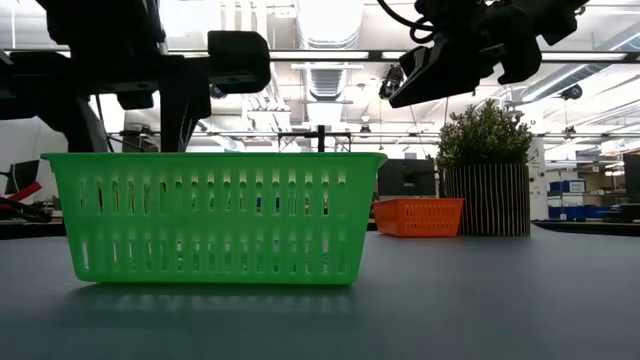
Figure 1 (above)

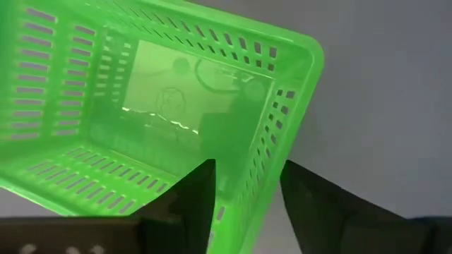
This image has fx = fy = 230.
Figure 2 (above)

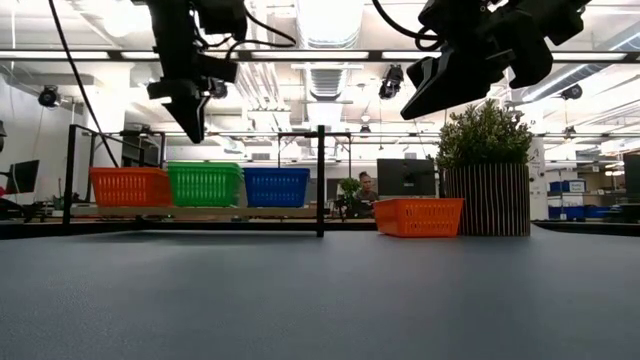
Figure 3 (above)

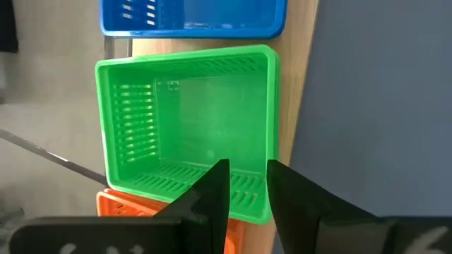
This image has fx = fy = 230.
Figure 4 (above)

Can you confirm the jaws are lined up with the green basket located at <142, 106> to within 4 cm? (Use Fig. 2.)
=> no
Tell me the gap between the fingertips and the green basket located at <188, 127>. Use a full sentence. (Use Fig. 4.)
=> The green basket located at <188, 127> is located 19.0 cm from the end effector's fingertips.
